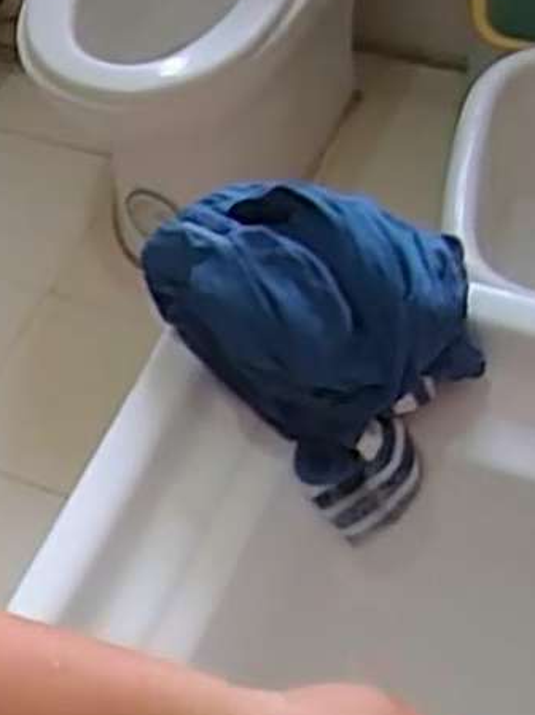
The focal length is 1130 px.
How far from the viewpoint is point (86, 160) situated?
1.869m

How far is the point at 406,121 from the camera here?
2084 mm

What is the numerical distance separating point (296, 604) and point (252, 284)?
6.06 inches

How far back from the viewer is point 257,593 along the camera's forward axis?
522 mm

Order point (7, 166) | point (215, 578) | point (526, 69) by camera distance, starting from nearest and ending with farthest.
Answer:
point (215, 578) → point (526, 69) → point (7, 166)

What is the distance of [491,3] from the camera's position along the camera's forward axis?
1.716 m

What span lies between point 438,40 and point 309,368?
5.137ft

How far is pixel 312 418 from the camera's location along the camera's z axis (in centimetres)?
54.1

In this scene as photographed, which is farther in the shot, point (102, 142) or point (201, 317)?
point (102, 142)

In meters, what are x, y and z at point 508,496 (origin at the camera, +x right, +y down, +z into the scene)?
(0.120, 0.069, 0.562)

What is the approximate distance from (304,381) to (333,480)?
6.3 cm

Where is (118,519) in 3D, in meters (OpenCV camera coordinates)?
(-0.070, 0.076, 0.523)

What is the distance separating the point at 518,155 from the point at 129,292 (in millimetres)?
621

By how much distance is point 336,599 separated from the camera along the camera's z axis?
0.557 meters

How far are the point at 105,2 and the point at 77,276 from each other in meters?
0.405

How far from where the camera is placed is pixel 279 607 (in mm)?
528

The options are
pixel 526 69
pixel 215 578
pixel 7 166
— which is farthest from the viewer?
pixel 7 166

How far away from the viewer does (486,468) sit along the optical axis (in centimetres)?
56.0

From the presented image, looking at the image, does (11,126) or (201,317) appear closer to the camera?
(201,317)

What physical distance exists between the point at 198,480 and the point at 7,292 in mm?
1281

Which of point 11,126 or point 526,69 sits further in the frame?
point 11,126

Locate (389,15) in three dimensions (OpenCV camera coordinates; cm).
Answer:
(20.4, -57.4, 194.4)

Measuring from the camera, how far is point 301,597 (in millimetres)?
538
